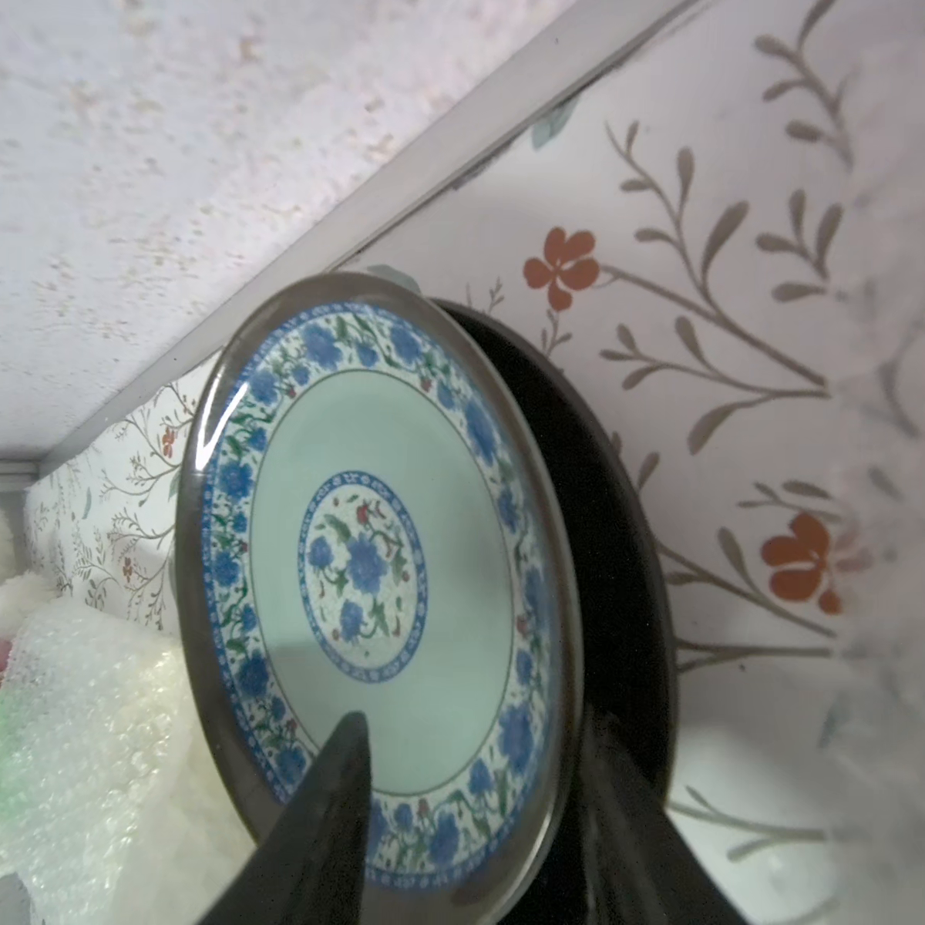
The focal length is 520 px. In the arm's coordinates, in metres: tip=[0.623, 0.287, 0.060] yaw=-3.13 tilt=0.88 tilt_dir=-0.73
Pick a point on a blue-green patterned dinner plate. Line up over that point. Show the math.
Blue-green patterned dinner plate: pixel (378, 586)
Where the gripper would land: (528, 722)
Error right in the image ≈ -0.053 m
Error up in the image ≈ 0.020 m
Image right, in the arm's axes = (cos(yaw), sin(yaw)) = (cos(-3.13), sin(-3.13)) = (-1.000, -0.012)
Image up, in the arm's axes = (-sin(yaw), cos(yaw)) = (0.012, -1.000)
Move = error right × image right + error up × image up = -0.053 × (-1.000, -0.012) + 0.020 × (0.012, -1.000) = (0.053, -0.019) m
Target = tip + move = (0.623, 0.287) + (0.053, -0.019) = (0.676, 0.268) m
Length of the move = √(0.053² + (-0.019)²) = 0.056 m
Lined up before moving (within 0.02 m)? 0.056 ≥ 0.02, so no
